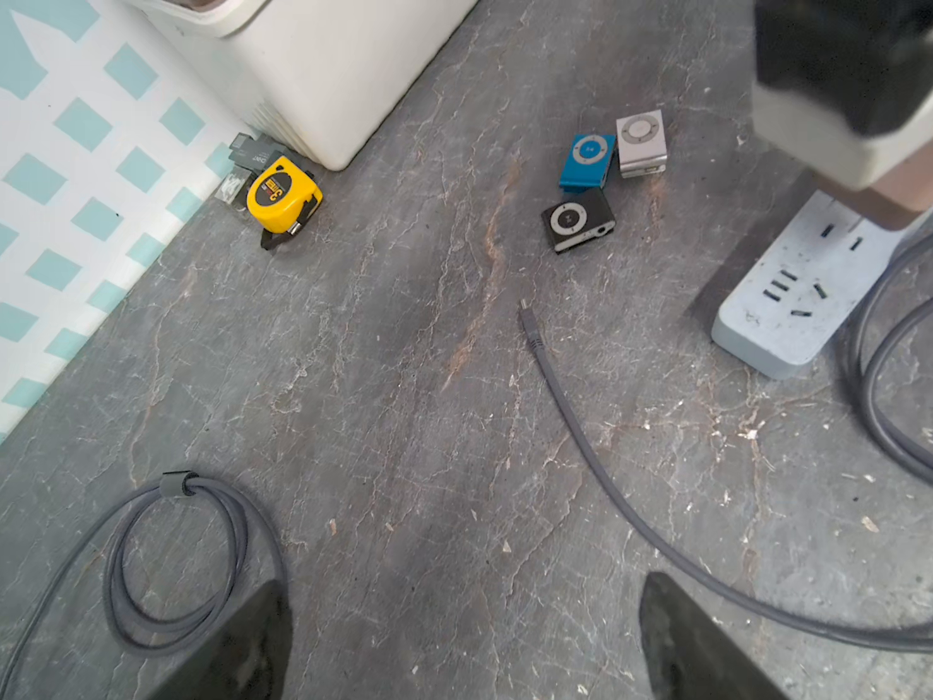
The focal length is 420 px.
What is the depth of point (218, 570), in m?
0.284
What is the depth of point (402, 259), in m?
0.321
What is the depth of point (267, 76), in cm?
28.6
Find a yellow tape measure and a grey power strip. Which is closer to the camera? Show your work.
Yellow tape measure: pixel (283, 193), depth ≈ 35.0 cm
Grey power strip: pixel (784, 311), depth ≈ 20.2 cm
Compare the depths: 20.2 < 35.0
Closer: grey power strip
